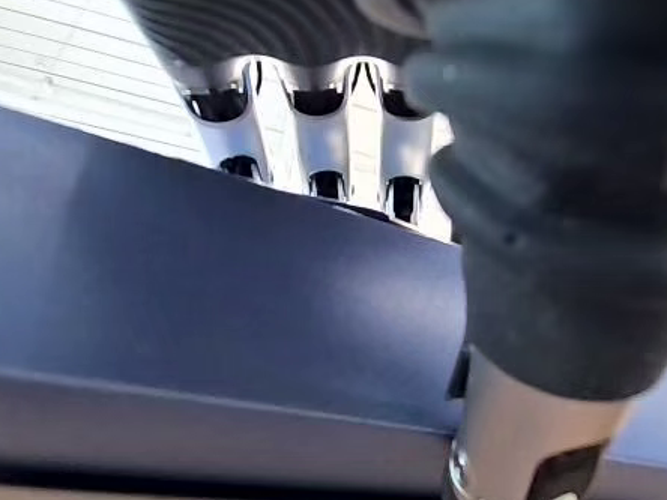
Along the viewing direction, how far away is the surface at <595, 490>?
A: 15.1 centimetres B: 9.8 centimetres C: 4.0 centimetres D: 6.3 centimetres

B

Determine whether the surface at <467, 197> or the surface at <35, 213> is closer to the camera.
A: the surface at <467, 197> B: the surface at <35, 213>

A

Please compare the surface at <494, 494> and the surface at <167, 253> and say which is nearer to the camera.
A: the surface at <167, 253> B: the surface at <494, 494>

B

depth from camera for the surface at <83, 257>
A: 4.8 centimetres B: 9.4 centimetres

B

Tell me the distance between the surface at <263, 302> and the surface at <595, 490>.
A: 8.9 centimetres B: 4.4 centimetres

A

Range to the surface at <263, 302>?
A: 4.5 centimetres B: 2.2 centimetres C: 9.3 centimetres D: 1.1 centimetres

C

